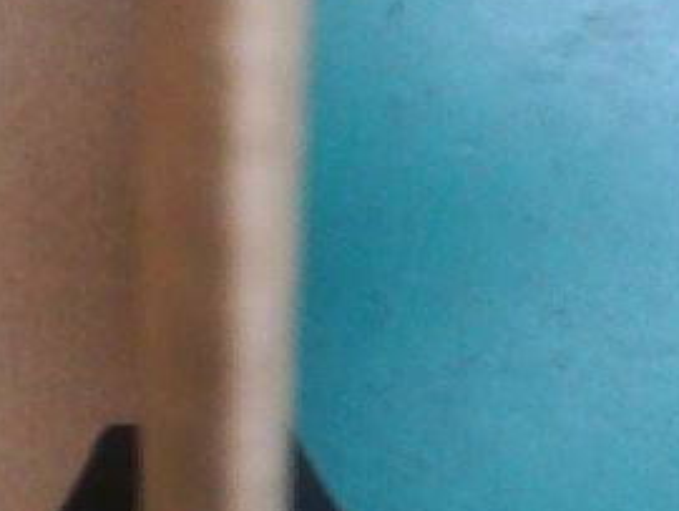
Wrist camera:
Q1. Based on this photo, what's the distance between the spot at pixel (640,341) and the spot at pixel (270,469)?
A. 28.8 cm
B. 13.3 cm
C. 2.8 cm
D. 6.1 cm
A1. D. 6.1 cm

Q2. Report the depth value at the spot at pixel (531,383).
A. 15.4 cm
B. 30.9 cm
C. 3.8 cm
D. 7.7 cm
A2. A. 15.4 cm

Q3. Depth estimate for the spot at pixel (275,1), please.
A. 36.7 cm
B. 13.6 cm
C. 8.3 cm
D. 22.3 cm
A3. B. 13.6 cm

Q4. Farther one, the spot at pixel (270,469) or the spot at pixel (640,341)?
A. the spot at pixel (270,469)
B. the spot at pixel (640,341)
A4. B. the spot at pixel (640,341)

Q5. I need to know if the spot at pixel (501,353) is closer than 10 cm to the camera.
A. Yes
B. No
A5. B. No

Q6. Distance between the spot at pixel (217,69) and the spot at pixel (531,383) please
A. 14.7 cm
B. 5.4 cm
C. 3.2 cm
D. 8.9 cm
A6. B. 5.4 cm

